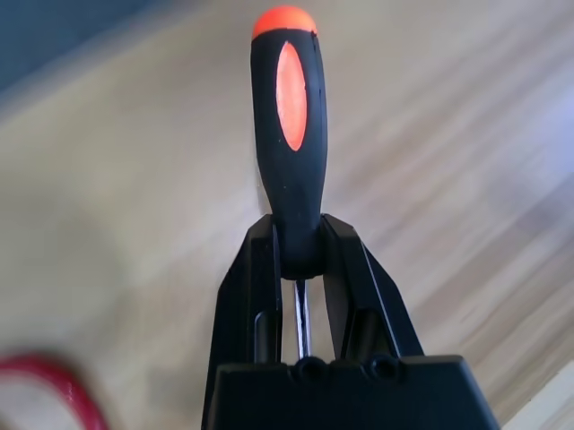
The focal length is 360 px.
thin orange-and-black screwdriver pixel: (289, 135)
